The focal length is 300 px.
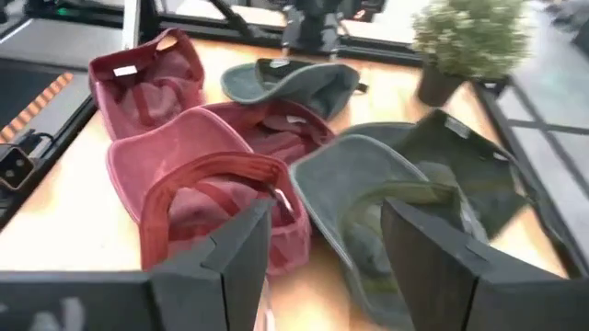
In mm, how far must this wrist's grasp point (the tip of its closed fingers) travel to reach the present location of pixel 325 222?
227

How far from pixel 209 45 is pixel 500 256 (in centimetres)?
70.8

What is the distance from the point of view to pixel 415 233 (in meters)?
0.080

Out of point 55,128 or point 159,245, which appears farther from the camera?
point 55,128

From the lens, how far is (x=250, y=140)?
46.5 centimetres

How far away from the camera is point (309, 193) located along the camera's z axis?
352 millimetres

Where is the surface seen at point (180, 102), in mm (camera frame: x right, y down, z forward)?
(-196, -107, 520)

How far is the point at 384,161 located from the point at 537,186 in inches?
10.45

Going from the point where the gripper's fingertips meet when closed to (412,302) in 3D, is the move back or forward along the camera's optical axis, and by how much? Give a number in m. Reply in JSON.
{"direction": "back", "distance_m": 0.026}

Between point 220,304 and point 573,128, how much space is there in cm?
265.4

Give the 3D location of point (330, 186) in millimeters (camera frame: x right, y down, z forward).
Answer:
(49, 29, 386)

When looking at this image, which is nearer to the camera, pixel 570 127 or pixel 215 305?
pixel 215 305

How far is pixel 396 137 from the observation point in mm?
453

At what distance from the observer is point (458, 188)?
0.427 m

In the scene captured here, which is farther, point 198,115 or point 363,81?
point 363,81

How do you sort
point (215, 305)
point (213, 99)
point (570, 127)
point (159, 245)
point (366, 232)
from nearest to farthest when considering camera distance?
point (215, 305) → point (159, 245) → point (366, 232) → point (213, 99) → point (570, 127)

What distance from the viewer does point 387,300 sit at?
1.105 feet

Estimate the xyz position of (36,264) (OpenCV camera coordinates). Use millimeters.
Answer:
(-293, 115, 338)

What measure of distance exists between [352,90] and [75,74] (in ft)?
1.707

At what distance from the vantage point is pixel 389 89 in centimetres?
61.7

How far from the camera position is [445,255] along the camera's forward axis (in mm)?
67

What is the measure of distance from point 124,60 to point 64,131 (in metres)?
0.149

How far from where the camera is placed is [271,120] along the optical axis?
483 mm

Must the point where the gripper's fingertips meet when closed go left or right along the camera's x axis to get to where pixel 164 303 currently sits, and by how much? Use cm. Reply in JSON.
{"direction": "left", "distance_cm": 2.8}

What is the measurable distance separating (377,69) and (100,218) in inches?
23.21

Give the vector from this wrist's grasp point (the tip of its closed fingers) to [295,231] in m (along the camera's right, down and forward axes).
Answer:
(-0.008, 0.048, 0.188)

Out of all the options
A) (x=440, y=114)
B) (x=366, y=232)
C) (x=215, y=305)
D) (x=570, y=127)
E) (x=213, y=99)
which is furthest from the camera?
(x=570, y=127)
